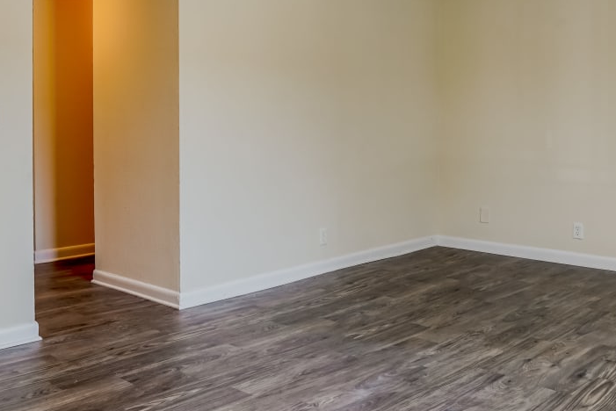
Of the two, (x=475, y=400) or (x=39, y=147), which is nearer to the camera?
(x=475, y=400)

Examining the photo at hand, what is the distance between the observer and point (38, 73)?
5.25 m

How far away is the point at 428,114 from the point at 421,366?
10.4 feet

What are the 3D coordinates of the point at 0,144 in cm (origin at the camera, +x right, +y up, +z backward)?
(-152, 31, -328)

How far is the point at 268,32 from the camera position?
4.44 metres

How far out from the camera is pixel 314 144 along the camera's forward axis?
486 cm

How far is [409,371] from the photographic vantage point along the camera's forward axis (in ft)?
10.3

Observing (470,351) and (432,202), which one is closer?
(470,351)

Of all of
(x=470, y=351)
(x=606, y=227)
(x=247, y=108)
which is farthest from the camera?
(x=606, y=227)

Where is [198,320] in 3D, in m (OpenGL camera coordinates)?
(-0.62, -0.63, -3.86)

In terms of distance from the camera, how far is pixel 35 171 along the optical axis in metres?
5.34

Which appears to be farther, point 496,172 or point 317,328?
point 496,172

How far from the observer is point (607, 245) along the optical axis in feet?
17.0

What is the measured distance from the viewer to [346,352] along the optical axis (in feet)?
11.0

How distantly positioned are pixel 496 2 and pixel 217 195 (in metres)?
3.05

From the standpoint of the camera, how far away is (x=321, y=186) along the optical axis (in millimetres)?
4954

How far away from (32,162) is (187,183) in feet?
3.10

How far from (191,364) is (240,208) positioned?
1393 mm

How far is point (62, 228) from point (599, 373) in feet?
13.6

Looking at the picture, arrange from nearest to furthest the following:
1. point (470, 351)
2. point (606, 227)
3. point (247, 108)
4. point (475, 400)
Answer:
1. point (475, 400)
2. point (470, 351)
3. point (247, 108)
4. point (606, 227)

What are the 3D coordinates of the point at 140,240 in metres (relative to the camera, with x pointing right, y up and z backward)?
(-1.10, -0.21, -4.42)

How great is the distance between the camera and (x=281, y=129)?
15.1ft

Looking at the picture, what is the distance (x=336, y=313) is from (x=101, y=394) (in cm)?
152
